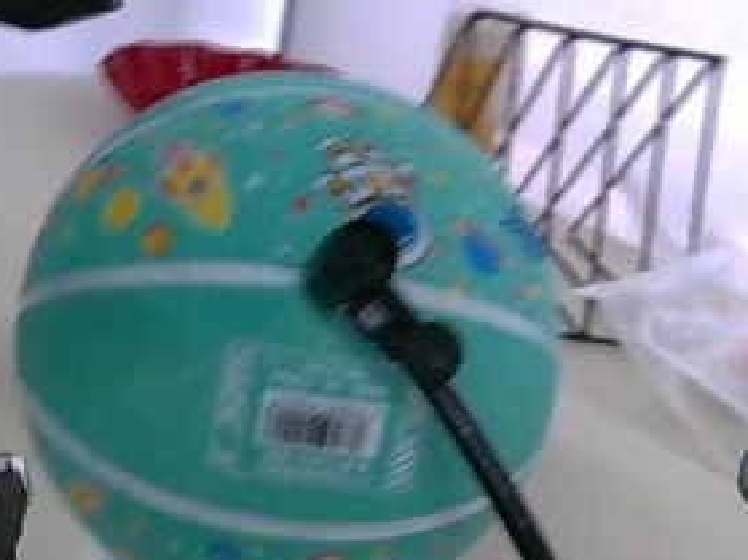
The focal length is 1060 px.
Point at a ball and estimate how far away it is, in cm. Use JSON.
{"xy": [226, 435], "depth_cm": 28.1}
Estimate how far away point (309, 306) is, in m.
0.27
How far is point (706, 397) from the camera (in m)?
0.53
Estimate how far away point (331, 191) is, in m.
0.28
